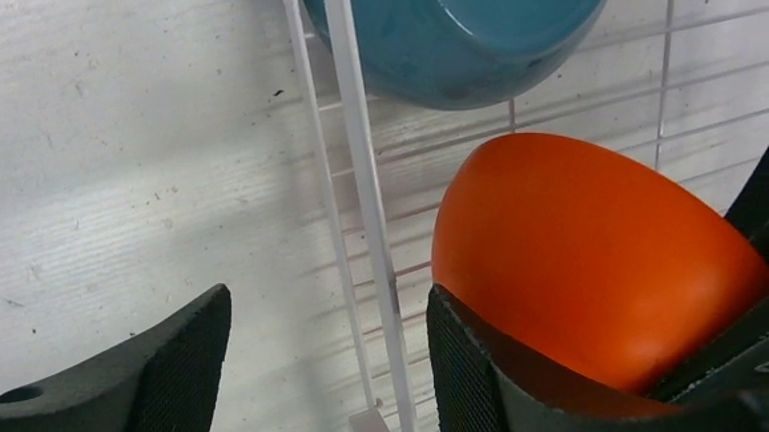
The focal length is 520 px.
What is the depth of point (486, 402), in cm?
8.5
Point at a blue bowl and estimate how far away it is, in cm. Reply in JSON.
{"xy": [474, 1], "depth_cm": 14.6}
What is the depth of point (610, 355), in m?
0.13
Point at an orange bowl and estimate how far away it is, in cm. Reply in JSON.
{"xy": [575, 249], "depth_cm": 13.2}
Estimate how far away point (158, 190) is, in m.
0.23
